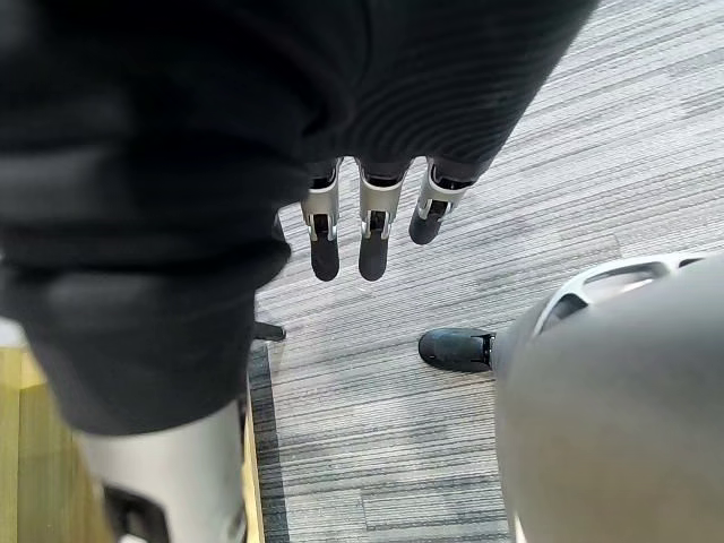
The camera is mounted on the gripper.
depth of the point at [186, 248] ... 5 cm
spatial distance the point at [470, 427] to the point at [586, 189] ... 39 cm
dist the point at [641, 437] to the point at [273, 88] ... 10 cm
measured depth of the point at [586, 189] ... 49 cm
the point at [631, 44]–the point at [621, 18] distance ... 5 cm
